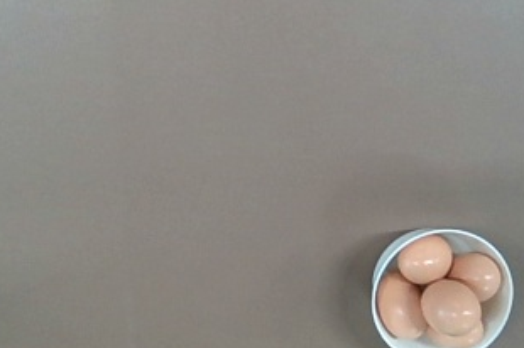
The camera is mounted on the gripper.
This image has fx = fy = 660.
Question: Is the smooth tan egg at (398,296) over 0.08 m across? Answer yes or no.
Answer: No.

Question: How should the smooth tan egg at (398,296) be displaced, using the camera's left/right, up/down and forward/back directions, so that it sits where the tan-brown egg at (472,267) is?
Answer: Right by 0.060 m, then up by 0.024 m, then back by 0.004 m.

